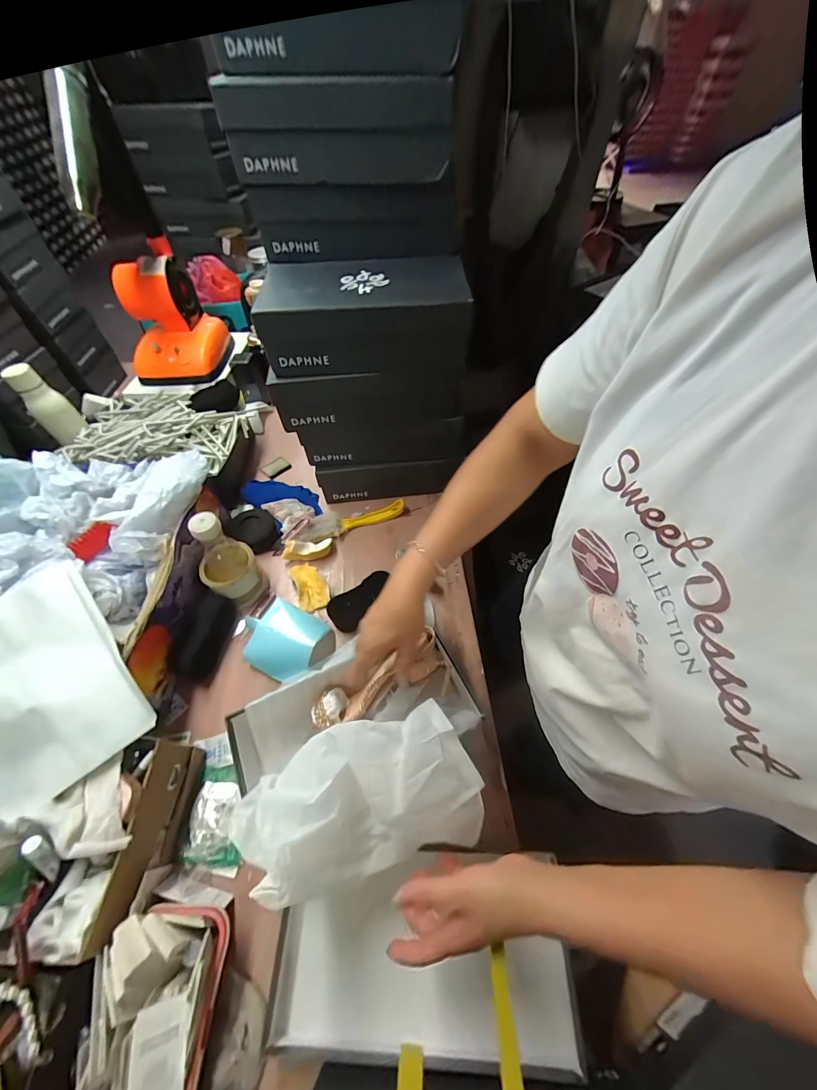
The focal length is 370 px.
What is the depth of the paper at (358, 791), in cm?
39.7
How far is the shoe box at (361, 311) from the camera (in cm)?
57.8
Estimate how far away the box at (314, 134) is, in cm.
50.3
